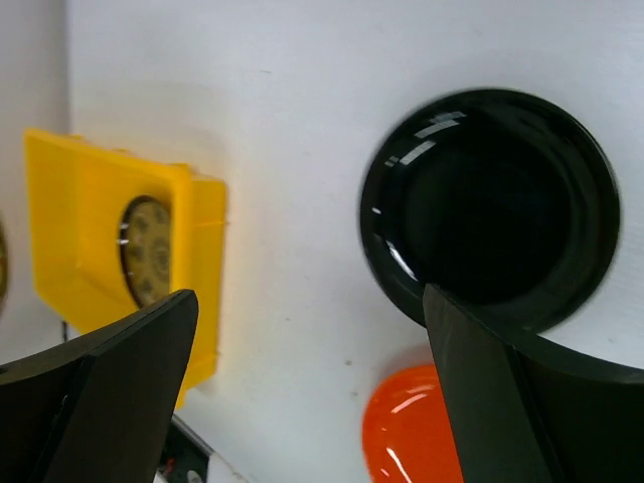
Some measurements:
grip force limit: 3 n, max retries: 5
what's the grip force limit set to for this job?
the grip force limit is 3 n.

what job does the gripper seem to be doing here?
it seems to be picking up or sorting dishes on a white surface.

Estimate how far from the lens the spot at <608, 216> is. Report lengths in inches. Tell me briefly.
About 7.5in from the camera.

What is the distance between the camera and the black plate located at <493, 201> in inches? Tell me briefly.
Roughly 9.0in.

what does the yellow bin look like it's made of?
it looks like it's made of plastic.

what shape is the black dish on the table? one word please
round

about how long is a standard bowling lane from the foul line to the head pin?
it's about 60 feet, or roughly 18 meters.

